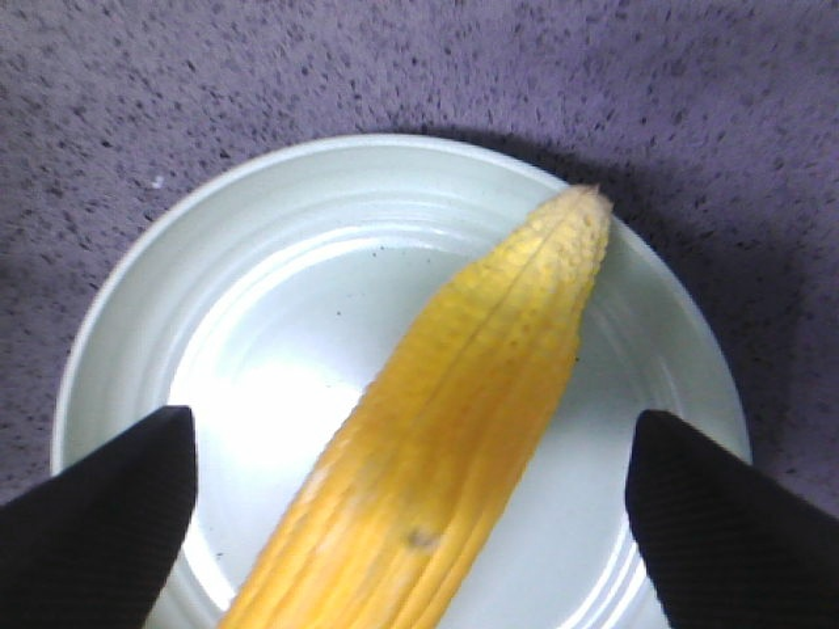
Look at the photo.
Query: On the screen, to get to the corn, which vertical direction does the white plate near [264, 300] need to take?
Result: Down.
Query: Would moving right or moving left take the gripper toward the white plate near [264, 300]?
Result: Left.
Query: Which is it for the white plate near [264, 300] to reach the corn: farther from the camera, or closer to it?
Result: Closer.
